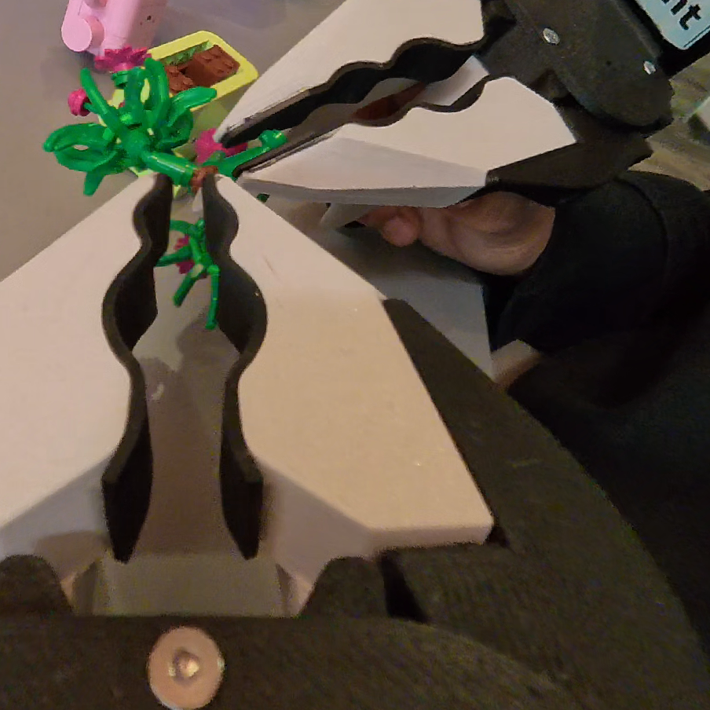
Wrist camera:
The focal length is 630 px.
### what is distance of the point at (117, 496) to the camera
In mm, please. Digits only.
69

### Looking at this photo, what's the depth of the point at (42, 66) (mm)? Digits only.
261

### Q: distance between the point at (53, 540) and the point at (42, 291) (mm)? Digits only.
39

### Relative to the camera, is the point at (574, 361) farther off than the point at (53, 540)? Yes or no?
yes

